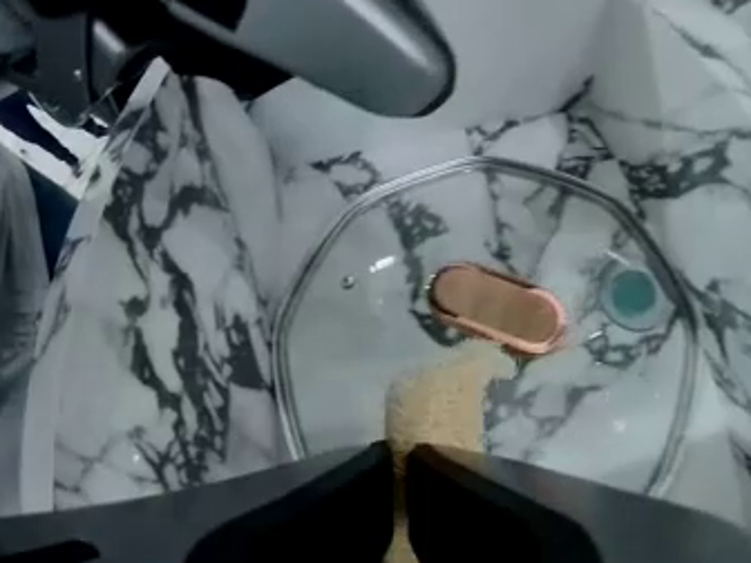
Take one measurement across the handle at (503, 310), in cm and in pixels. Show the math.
Actual size ≈ 7.2 cm
Endpoints: (431, 282), (564, 334)
Size in the image = √((564 - 431)² + (334 - 282)²) = 143 px
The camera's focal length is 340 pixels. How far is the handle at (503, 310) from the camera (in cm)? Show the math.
Depth = focal length · actual size / size in the image = 340 · 7.2 / 143 = 17.1 cm
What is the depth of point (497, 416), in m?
0.208
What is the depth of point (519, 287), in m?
0.167
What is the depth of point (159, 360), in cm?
13.6
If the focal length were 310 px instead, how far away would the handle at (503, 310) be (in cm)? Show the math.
Depth = focal length · actual size / size in the image = 310 · 7.2 / 143 = 15.6 cm
